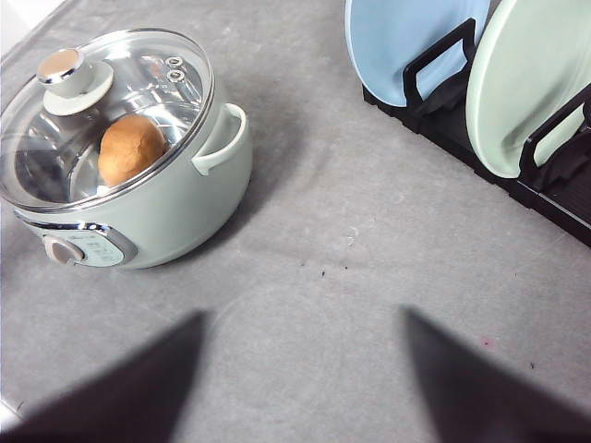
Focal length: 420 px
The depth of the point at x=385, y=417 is 13.6 inches.
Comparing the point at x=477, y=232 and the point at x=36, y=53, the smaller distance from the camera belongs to the point at x=477, y=232.
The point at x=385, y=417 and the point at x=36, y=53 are 33.4 inches apart.
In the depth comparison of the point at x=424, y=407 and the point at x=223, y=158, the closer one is the point at x=424, y=407.
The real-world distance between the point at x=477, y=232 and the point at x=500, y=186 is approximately 2.4 inches.
